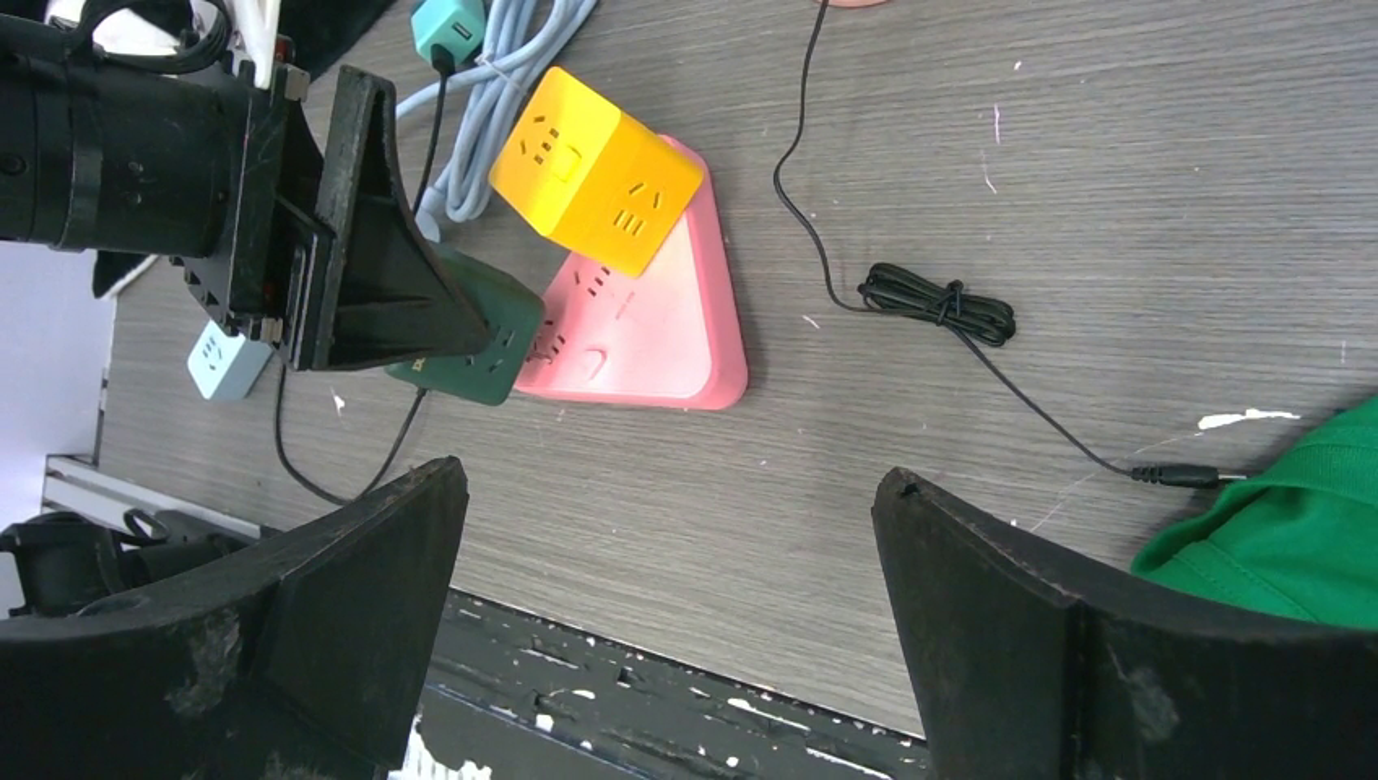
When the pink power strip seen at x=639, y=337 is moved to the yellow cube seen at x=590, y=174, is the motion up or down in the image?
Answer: Up.
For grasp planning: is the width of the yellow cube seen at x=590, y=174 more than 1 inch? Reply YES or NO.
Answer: YES.
